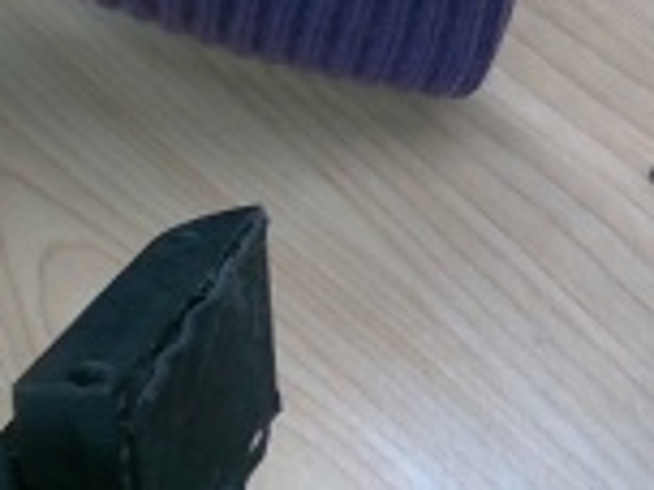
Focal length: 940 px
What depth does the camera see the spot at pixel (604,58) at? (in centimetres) 23.1 centimetres
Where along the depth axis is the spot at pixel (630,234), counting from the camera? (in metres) 0.202 metres
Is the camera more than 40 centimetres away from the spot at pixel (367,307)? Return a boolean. false
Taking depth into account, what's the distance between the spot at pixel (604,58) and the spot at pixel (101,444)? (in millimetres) 194 millimetres
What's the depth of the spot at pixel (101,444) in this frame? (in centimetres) 6.8 centimetres
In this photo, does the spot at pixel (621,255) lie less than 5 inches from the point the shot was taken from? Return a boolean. false
